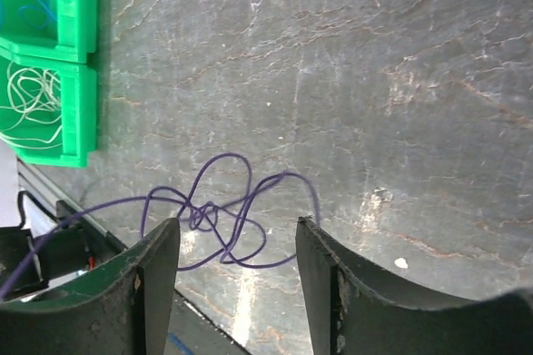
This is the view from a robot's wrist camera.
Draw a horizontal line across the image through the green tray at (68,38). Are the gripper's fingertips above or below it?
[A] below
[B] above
[A] below
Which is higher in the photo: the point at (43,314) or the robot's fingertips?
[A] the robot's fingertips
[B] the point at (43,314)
[A] the robot's fingertips
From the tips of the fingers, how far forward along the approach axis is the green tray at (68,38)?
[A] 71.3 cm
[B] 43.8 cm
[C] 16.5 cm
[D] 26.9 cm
[D] 26.9 cm
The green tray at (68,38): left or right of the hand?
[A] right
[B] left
[B] left
